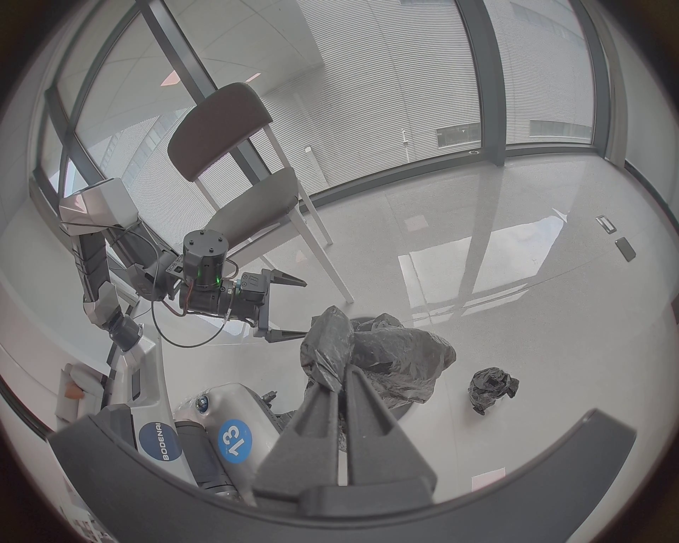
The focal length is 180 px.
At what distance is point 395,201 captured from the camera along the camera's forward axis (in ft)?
3.144

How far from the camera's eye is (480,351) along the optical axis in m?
0.406

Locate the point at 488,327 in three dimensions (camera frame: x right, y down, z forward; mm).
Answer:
(437, 160, 432)

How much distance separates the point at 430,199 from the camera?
862mm

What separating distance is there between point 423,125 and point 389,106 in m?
0.236

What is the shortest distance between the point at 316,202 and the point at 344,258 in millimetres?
581

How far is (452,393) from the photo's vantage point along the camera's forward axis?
37.8 centimetres

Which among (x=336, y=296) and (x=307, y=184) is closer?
(x=336, y=296)

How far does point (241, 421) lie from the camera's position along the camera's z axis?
30.0cm

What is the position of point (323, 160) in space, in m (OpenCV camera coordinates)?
(-0.099, -0.714, 1.058)

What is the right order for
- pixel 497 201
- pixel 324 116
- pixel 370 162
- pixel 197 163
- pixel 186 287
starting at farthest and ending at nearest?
pixel 370 162 → pixel 324 116 → pixel 497 201 → pixel 197 163 → pixel 186 287

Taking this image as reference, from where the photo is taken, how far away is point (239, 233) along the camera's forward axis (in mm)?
374

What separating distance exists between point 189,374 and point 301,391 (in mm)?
752

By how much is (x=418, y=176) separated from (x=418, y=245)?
2.059 feet

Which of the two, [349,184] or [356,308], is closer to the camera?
[356,308]

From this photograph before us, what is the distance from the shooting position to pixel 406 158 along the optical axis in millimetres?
1030

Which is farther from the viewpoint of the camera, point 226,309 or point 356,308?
point 356,308

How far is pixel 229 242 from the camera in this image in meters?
0.377

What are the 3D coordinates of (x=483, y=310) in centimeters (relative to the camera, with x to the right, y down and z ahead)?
(44.4, 11.4, 46.6)

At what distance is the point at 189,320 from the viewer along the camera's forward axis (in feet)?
3.415

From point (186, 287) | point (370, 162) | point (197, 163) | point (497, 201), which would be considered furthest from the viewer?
point (370, 162)

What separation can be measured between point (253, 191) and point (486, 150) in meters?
1.389

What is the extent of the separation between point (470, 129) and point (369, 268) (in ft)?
3.782
